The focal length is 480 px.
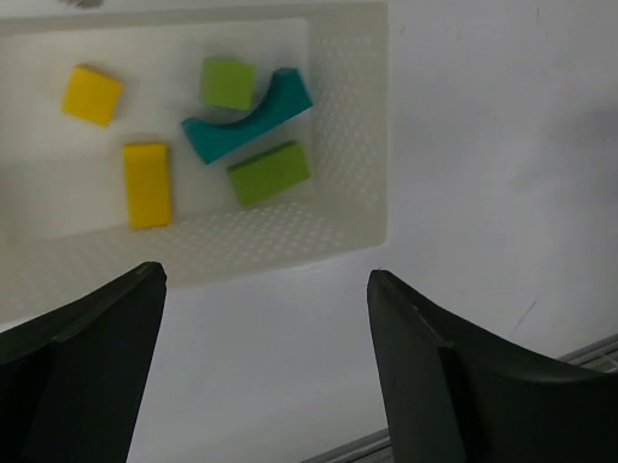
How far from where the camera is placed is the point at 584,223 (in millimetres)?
455

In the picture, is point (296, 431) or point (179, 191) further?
point (296, 431)

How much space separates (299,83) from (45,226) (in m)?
0.175

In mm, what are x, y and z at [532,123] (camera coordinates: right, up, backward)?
(182, 88, -392)

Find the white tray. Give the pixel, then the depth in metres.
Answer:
[354,111], 0.260 metres

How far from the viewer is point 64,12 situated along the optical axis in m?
0.244

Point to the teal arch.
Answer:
[248,119]

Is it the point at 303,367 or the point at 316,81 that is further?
the point at 303,367

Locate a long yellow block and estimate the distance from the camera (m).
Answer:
(146, 185), 0.277 m

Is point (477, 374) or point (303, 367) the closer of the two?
point (477, 374)

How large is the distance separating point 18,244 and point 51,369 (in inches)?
9.31

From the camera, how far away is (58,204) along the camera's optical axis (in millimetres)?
274

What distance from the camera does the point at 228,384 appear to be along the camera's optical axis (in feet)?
1.189

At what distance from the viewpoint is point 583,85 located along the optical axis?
39.8cm

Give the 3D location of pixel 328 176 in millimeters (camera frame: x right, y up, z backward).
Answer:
(13, 35, -307)

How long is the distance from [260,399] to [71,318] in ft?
1.009

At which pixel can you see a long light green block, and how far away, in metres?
(269, 174), 0.305 metres

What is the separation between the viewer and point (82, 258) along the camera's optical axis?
0.265 meters

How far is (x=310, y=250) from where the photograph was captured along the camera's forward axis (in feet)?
0.840

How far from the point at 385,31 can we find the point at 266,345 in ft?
0.790

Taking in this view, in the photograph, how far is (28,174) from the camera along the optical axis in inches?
10.33

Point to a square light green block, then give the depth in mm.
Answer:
(228, 83), 263 mm

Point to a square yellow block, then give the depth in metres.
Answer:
[92,94], 0.239 metres
